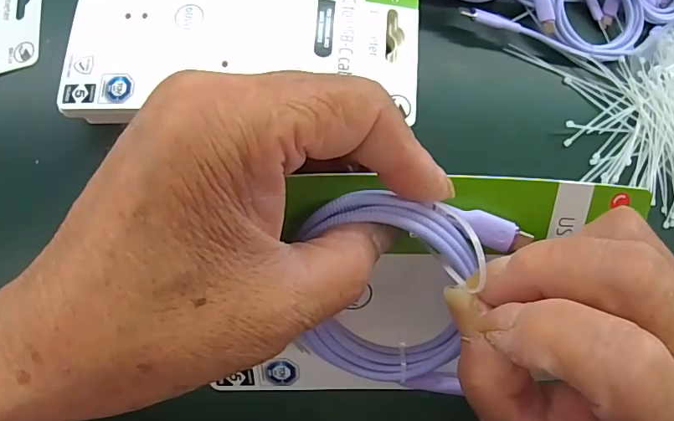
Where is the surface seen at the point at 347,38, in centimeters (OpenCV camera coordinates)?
(0.5, -8.8, 25.4)

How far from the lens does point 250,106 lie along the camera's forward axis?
0.12 metres

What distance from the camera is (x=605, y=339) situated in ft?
0.34

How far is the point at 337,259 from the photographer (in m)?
0.15

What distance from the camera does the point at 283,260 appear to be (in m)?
0.14

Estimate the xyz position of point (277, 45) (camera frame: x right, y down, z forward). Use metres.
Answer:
(-0.030, -0.083, 0.247)

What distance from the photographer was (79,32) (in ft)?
0.75

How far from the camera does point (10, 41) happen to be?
25.6 centimetres

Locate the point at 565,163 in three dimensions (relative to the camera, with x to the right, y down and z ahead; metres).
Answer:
(0.149, -0.034, 0.314)

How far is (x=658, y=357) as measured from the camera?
0.10 m

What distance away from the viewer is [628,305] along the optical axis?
0.367ft

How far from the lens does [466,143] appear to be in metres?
0.31
